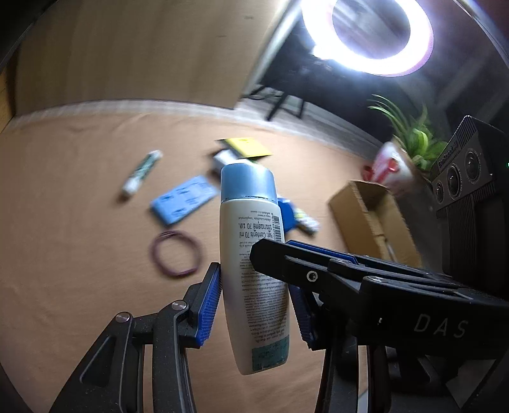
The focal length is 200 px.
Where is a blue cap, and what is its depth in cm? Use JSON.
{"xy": [242, 181], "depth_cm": 13.0}
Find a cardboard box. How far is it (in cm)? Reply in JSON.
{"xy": [363, 211], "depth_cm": 27.4}
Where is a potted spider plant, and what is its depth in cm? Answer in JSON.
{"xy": [405, 158], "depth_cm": 35.3}
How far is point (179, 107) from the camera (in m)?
0.314
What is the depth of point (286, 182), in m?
0.324
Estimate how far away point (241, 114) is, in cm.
38.4
